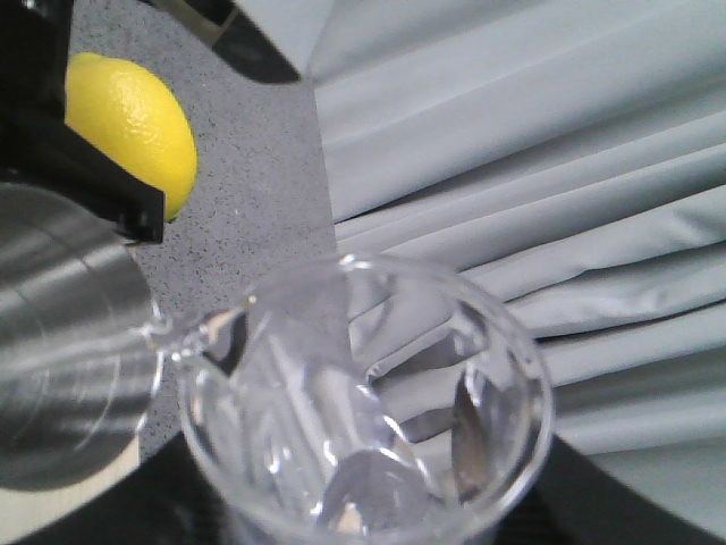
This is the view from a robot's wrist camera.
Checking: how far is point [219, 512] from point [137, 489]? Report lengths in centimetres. 1.2
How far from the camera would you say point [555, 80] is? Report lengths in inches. 22.8
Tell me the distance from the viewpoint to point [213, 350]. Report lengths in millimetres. 83
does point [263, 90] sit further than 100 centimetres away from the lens nope
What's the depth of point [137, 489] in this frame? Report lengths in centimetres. 7.3
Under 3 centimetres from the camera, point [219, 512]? nope
